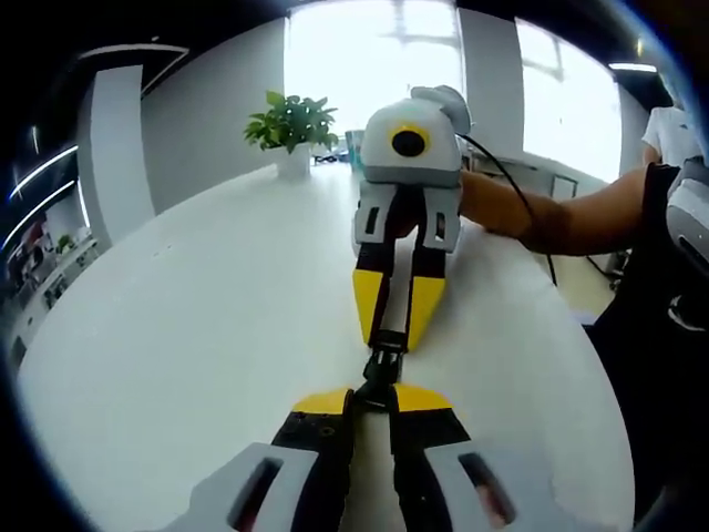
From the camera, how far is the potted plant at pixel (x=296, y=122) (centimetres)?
The camera is 67.6 centimetres from the potted plant at pixel (x=296, y=122).
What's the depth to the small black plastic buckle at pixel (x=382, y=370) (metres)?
0.133 metres from the camera.
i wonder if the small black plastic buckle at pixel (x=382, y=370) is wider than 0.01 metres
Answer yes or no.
yes
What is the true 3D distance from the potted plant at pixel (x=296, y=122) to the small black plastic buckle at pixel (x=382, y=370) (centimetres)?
About 86.2 centimetres, straight-line.
